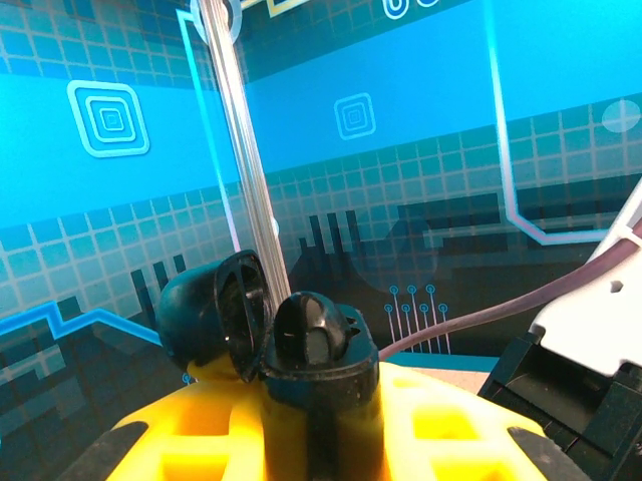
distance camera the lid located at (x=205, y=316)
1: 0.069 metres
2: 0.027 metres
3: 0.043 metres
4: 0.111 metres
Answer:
1: 0.069 metres
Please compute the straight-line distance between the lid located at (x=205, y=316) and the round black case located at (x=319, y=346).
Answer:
0.021 metres
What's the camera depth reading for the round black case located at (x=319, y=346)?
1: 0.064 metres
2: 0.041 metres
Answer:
1: 0.064 metres
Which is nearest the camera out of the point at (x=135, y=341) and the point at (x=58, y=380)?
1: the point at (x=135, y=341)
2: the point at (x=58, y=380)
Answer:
2: the point at (x=58, y=380)
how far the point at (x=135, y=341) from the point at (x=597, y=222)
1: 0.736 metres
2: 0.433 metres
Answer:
1: 0.736 metres
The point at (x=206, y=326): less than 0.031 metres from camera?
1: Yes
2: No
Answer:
2: No
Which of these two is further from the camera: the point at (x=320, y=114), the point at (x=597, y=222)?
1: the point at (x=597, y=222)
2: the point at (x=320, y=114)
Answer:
2: the point at (x=320, y=114)
